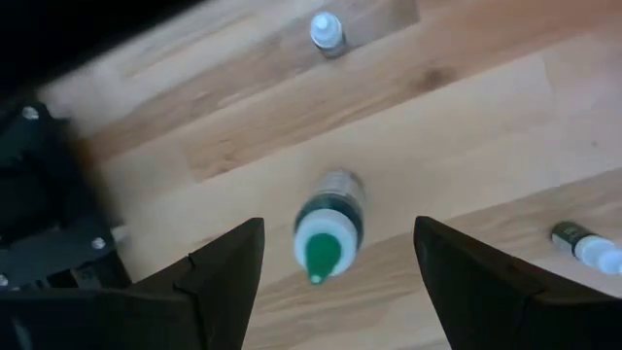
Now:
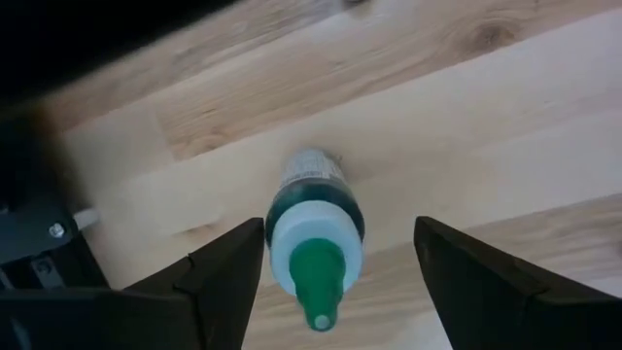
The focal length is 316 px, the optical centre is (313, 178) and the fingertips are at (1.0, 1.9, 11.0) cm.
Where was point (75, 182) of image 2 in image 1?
[110, 203]
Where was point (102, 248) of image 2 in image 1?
[132, 258]
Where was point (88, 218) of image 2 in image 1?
[121, 233]
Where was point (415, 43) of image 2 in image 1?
[379, 85]
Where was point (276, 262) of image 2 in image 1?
[297, 251]
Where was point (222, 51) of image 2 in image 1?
[232, 94]
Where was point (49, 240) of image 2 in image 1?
[91, 252]
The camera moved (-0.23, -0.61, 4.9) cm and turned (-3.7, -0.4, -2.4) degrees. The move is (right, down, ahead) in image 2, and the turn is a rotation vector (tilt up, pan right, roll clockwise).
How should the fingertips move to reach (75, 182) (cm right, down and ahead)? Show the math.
Same point in image 1: (110, 203)
Lens distortion: small
With the camera's turn undone = (110, 203) rotated by (3.7, 0.4, 2.4) degrees = (113, 174)
Parallax in x = 113 - 75 = 38 px
Pixels from centre = 113 - 313 = -200 px
Depth = (focal length × move right - pixels from centre × move ahead) / parallax = (316 × (-0.23) - (-200) × 4.9) / 38 = (-72.68 - (-980)) / 38 = 907.32 / 38 = 23.9 cm
Right of the camera ≈ -18.3 cm
Down from the camera ≈ 0.3 cm
From the fingertips = (right, down, depth) - fingertips = (-18.3, 0.3, 23.9) - (1.0, 1.9, 11.0) = (-19.3, -1.6, 12.9) cm
Between the fingers? no
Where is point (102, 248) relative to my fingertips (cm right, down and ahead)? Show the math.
Same point in image 1: (132, 258)
Lens distortion: small
With the camera's turn undone = (132, 258) rotated by (3.7, 0.4, 2.4) degrees = (135, 229)
Parallax in x = 135 - 102 = 33 px
Pixels from centre = 135 - 313 = -178 px
Depth = (focal length × move right - pixels from centre × move ahead) / parallax = (316 × (-0.23) - (-178) × 4.9) / 33 = (-72.68 - (-872.2)) / 33 = 799.52 / 33 = 24.2 cm
Right of the camera ≈ -16.4 cm
Down from the camera ≈ 5.4 cm
From the fingertips = (right, down, depth) - fingertips = (-16.4, 5.4, 24.2) - (1.0, 1.9, 11.0) = (-17.4, 3.5, 13.2) cm
Between the fingers? no
